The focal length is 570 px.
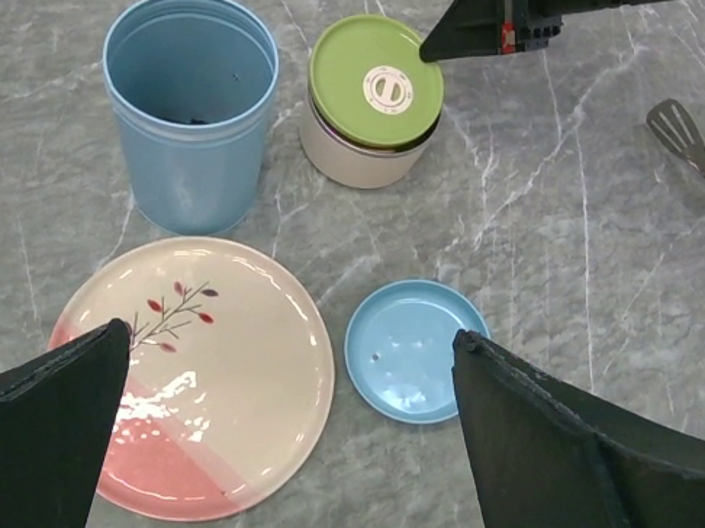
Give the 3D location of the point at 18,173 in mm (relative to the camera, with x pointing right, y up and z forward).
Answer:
(-272, 74, 443)

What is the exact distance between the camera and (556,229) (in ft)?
1.818

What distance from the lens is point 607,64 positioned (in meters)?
0.655

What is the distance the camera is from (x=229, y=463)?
0.398 metres

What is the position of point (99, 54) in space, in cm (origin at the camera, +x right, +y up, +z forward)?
(-23.0, 19.1, 50.1)

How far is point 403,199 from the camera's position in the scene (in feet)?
1.720

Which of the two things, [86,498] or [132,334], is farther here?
[132,334]

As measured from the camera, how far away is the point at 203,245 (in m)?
0.448

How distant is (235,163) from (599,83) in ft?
1.489

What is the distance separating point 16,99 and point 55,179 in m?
0.086

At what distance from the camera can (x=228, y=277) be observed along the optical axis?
17.60 inches

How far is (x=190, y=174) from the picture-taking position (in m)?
0.373

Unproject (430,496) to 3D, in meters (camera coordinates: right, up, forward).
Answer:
(0.059, -0.177, 0.433)

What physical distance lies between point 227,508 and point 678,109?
0.624m

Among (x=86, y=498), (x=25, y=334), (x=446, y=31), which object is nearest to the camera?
(x=86, y=498)

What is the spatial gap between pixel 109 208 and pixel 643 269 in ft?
1.614

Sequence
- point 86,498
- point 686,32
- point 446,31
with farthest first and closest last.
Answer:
point 686,32, point 446,31, point 86,498

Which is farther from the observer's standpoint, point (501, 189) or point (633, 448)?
point (501, 189)

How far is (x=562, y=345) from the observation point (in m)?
0.509

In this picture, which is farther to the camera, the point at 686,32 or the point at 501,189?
the point at 686,32

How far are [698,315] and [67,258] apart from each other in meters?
0.568

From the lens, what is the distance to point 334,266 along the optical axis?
48.3 centimetres

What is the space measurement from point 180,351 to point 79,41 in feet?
1.005
